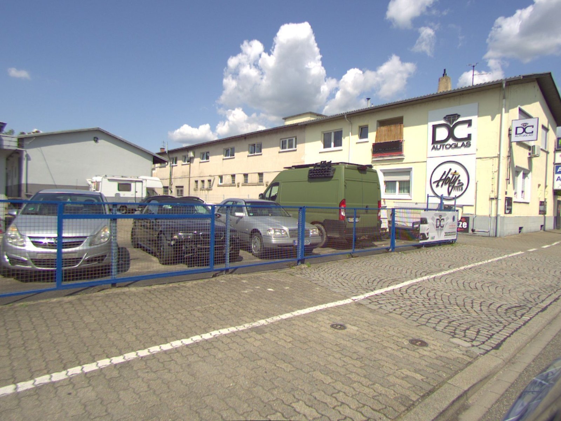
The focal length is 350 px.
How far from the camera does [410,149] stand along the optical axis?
67.7ft

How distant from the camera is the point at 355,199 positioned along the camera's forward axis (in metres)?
10.6

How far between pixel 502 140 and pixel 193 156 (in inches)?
1194

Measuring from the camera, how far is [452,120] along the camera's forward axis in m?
18.8

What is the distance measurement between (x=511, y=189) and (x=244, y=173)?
69.0 feet

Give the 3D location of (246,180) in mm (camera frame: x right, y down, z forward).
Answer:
(-3218, -2740, 32406)

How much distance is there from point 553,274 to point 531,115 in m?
11.5

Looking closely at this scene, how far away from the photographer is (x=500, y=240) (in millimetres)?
15487

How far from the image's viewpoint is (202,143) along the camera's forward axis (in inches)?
1439

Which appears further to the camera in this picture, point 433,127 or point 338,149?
point 338,149

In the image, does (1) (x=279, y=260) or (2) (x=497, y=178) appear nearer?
(1) (x=279, y=260)

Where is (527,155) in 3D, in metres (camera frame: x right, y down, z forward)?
(13.20, -2.80, 19.23)

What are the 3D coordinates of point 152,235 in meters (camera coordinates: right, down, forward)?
(-1.99, 0.37, 5.30)

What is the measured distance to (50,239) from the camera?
4.41 meters

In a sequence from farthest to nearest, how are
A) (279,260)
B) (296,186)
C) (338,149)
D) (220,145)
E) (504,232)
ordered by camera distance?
(220,145) → (338,149) → (504,232) → (296,186) → (279,260)

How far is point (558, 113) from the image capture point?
23967 millimetres

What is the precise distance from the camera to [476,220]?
18.1 meters

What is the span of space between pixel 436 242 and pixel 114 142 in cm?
2914

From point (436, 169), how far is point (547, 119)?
8.71 m

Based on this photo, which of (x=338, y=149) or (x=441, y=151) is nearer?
(x=441, y=151)

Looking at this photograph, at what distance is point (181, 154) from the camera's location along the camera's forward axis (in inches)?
1636

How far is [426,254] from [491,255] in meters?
2.01

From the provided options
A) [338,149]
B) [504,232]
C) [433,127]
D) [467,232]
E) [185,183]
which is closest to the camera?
[504,232]
